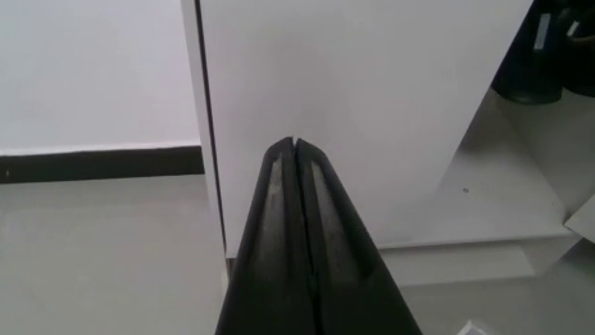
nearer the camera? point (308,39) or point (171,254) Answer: point (308,39)
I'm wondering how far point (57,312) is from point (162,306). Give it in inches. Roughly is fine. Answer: 5
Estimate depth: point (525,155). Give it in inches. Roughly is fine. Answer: 23
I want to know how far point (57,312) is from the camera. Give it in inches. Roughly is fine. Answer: 20
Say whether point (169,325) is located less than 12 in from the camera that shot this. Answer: No
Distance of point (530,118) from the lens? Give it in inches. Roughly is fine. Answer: 23
